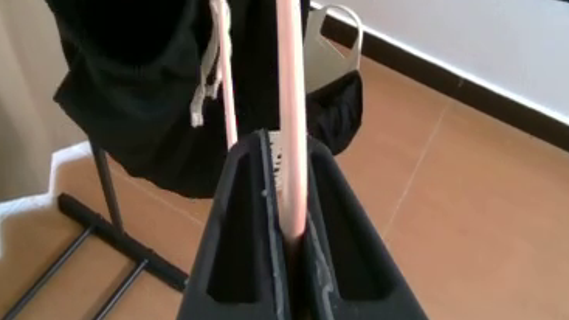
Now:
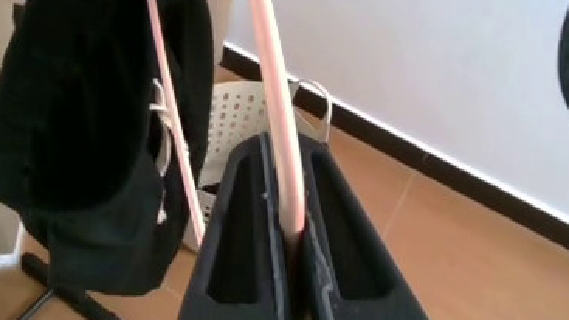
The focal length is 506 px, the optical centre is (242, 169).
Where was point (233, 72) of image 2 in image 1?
hidden
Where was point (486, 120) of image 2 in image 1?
[528, 40]
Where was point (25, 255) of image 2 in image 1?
[61, 196]
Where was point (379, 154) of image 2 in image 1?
[412, 83]
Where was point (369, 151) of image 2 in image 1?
[402, 80]
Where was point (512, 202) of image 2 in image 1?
[554, 127]
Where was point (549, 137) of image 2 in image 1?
out of view
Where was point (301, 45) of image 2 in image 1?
out of view
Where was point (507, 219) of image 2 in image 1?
[549, 145]
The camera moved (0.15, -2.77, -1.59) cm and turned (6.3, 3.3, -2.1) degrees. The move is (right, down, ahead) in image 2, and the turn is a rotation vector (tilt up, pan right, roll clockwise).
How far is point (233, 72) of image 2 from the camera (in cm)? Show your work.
In image 1: hidden, so can't triangulate
Depth by eye ≈ 185.0 cm
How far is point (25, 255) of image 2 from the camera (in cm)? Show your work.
In image 1: (61, 196)
Lens distortion: small
Corrected for the turn = (61, 196) rotated by (-6.3, -3.3, 2.1) degrees = (23, 246)
Disparity in y = 246 − 255 = -9 px, too small to triangulate
Depth by eye ≈ 125.2 cm
